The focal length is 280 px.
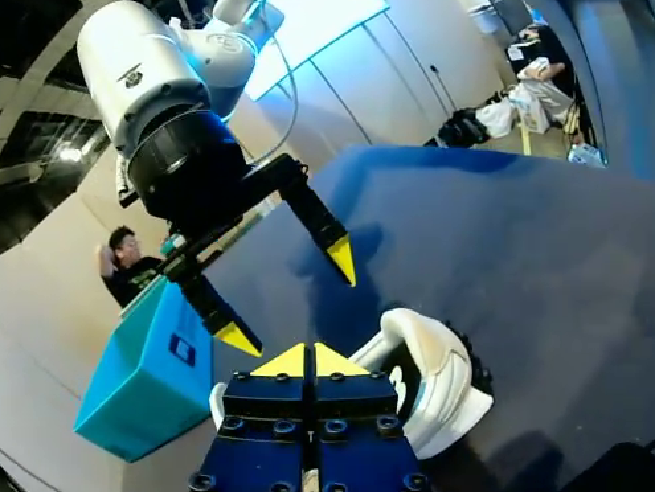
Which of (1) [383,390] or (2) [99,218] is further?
(2) [99,218]

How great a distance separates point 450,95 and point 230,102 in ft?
7.999

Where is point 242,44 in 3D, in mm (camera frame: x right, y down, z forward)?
(-99, -243, 262)

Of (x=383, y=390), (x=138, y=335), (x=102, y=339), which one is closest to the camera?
(x=383, y=390)

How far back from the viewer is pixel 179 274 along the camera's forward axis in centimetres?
18.9

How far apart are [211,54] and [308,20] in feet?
4.675

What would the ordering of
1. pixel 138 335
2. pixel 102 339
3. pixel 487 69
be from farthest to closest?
pixel 487 69, pixel 102 339, pixel 138 335

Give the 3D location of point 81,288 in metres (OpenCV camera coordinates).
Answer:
(-2.087, 0.391, 1.681)

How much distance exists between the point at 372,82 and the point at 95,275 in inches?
113.78

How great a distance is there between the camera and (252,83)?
151.9cm

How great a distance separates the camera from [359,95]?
1.943 m

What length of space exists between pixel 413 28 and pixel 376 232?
230.3 centimetres

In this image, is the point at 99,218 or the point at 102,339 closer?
the point at 102,339

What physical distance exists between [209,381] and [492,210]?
51.9 centimetres

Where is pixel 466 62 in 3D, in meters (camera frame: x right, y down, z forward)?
(1.315, -1.666, 1.941)

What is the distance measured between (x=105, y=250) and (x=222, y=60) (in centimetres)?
164.9

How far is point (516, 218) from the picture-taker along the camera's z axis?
0.297 meters

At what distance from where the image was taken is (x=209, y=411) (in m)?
0.356

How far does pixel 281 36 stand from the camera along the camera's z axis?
1.287 metres

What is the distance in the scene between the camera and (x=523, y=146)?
156.0 cm

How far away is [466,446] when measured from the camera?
16.2 cm

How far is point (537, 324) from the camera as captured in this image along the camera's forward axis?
19.6 cm

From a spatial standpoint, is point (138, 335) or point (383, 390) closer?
point (383, 390)
